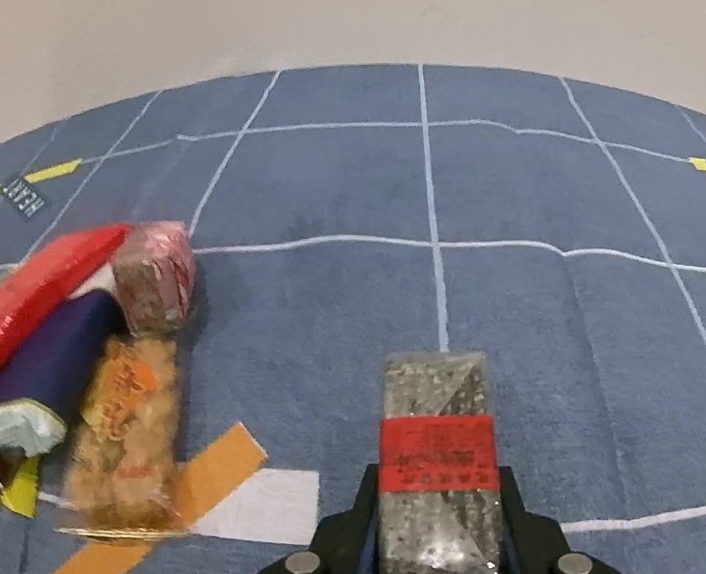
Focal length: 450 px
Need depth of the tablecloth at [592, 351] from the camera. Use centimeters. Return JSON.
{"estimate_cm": 15.5}
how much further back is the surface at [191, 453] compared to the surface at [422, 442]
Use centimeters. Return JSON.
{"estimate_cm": 4.8}
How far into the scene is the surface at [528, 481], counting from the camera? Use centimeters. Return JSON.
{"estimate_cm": 12.4}
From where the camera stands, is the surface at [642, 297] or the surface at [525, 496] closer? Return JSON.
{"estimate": "surface at [525, 496]"}
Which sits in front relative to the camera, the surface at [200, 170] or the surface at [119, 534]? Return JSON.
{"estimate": "surface at [119, 534]"}
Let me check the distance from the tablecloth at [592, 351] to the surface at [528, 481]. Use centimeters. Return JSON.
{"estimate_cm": 6.2}
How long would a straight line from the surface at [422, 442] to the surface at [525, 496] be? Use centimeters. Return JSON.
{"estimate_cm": 5.4}
